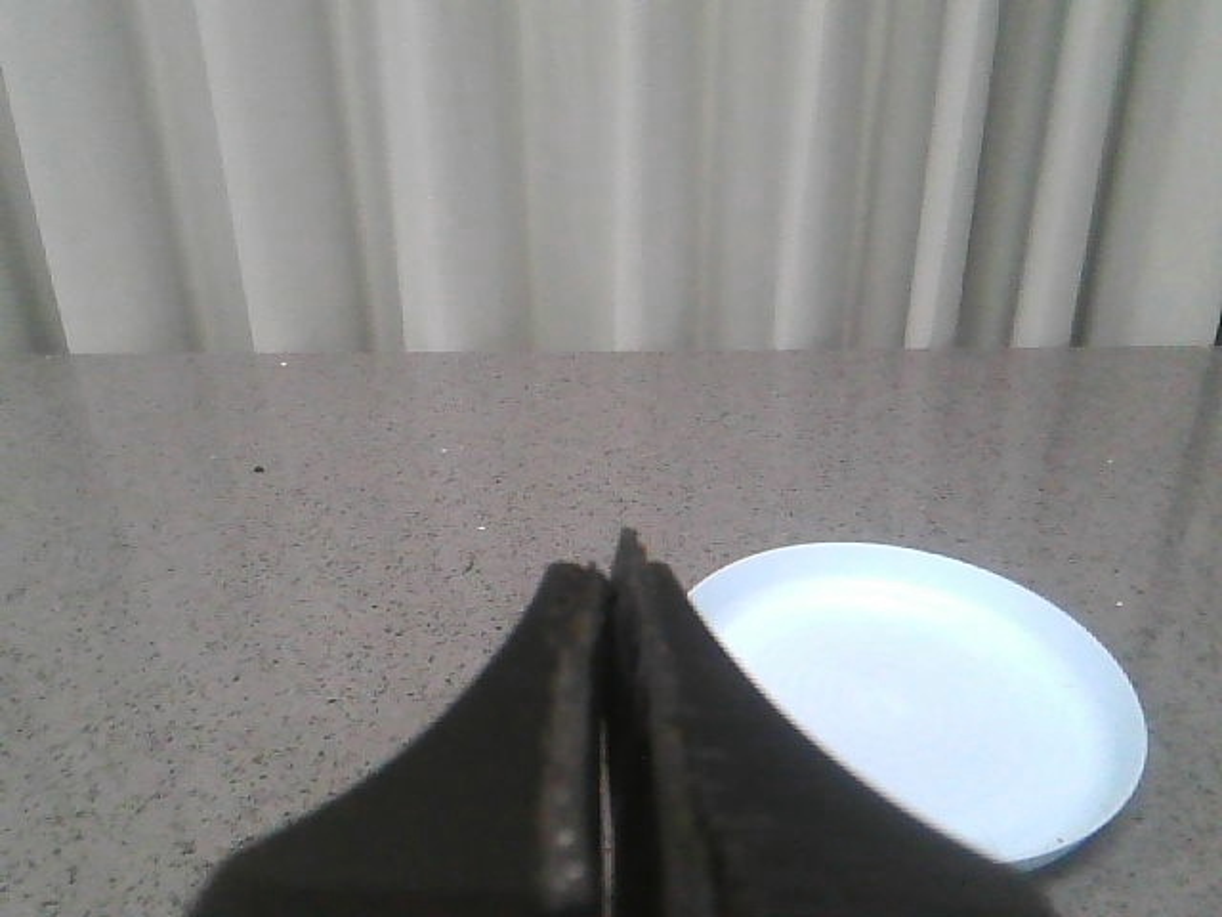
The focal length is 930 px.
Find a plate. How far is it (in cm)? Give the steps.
Position in the image: (927, 669)
Edges: (758, 555), (1121, 805)
Apparent span = sqrt((1121 - 758)^2 + (805 - 555)^2) = 441 px
Actual span: about 17.9 cm
Depth = focal length * actual span / apparent span = 930 * 17.9 / 441 = 37.7 cm
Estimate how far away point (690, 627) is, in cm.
10.2
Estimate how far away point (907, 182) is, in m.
0.721
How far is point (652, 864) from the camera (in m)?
0.076
